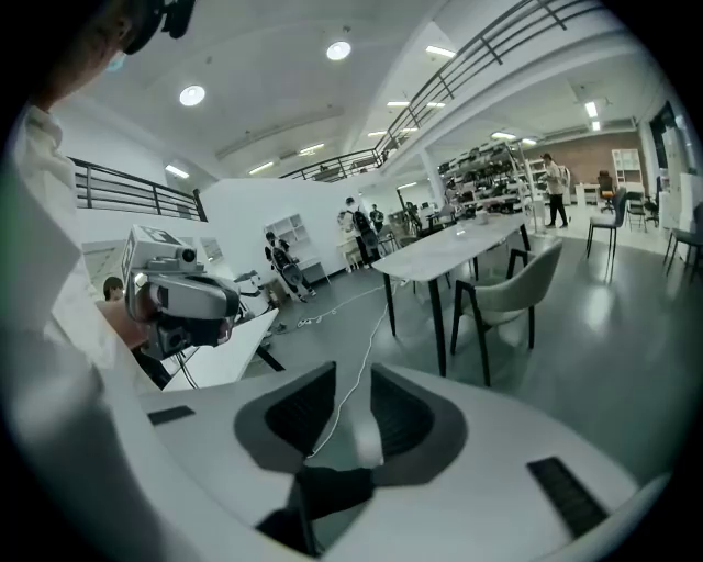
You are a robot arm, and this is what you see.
From the camera, how far is the spot at pixel (368, 245)?
a) 2.0 m
b) 6.3 m
c) 11.1 m
d) 3.6 m
d) 3.6 m
Need the closer of the spot at pixel (389, 325) and the spot at pixel (432, 135) to the camera.
a) the spot at pixel (432, 135)
b) the spot at pixel (389, 325)
b) the spot at pixel (389, 325)
Which one is closer to the lens, the spot at pixel (461, 178) or the spot at pixel (412, 152), in this image?
a) the spot at pixel (412, 152)
b) the spot at pixel (461, 178)
b) the spot at pixel (461, 178)
how far between the spot at pixel (241, 183) and the spot at pixel (389, 325)
a) 9.1 m
b) 4.7 m
b) 4.7 m
Please report the distance between the lens and the spot at pixel (241, 183).
a) 3.4 m
b) 6.9 m
c) 1.7 m
d) 0.8 m
a) 3.4 m
How far back from the lens is the spot at pixel (328, 258)?
a) 4.2 m
b) 2.2 m
a) 4.2 m
